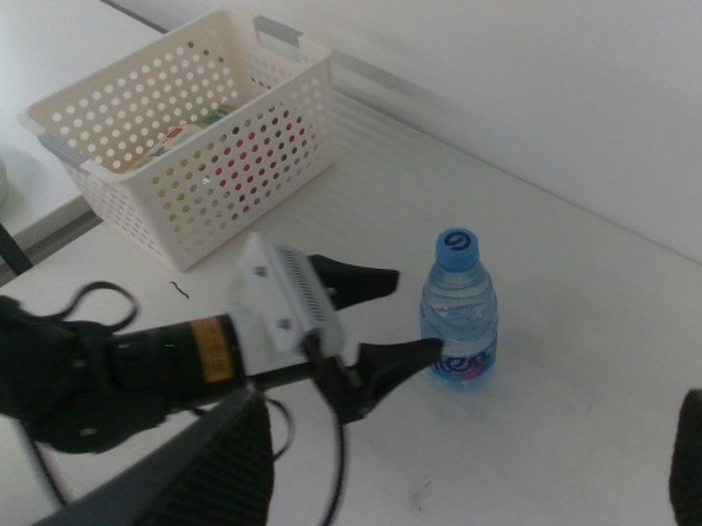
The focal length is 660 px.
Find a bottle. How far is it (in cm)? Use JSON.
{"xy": [458, 297], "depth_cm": 50.1}
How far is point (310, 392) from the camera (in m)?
0.58
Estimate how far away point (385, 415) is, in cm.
56.8
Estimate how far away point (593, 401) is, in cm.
57.2
